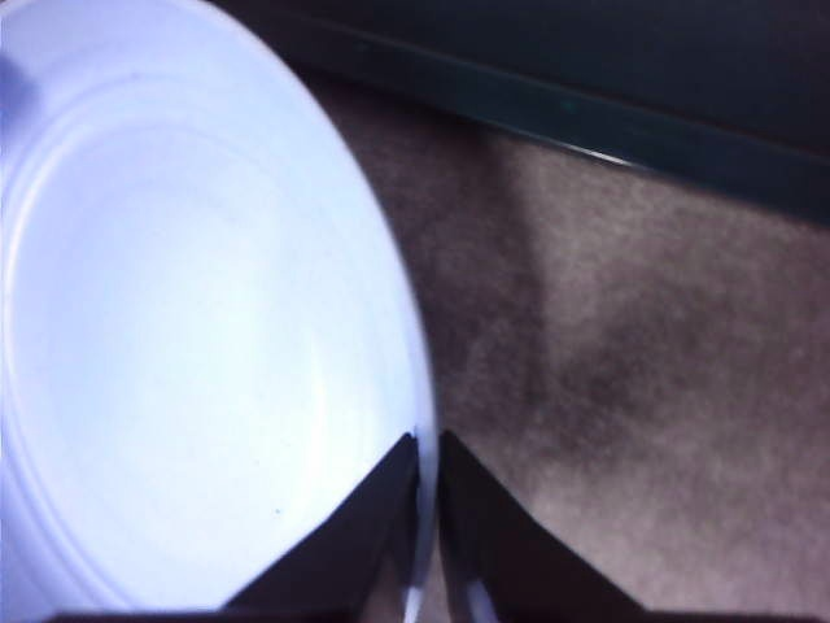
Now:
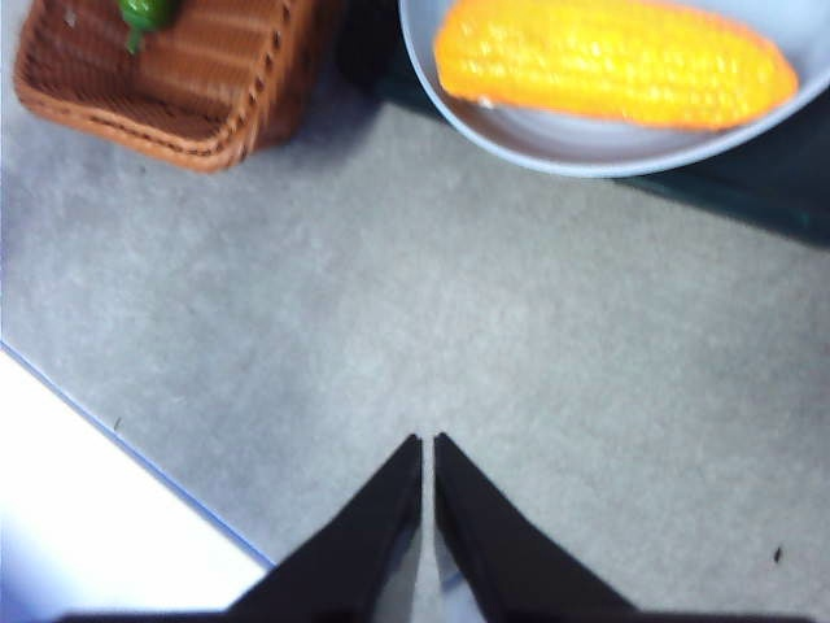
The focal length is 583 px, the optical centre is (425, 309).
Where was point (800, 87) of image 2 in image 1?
out of view
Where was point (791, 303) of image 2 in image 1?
out of view
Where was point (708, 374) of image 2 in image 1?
[704, 536]
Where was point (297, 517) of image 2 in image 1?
out of view
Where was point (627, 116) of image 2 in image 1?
out of view
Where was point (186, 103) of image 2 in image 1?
out of view
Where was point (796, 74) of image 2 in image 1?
out of view
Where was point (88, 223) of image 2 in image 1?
out of view
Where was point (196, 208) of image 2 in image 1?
out of view
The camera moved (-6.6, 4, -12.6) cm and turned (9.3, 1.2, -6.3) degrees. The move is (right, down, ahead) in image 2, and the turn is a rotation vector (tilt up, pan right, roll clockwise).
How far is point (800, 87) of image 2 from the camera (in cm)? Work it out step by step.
In image 1: out of view, so can't triangulate
Depth by eye: about 20.2 cm
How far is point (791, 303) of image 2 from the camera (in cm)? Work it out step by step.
In image 1: out of view, so can't triangulate
Depth by eye: about 21.9 cm
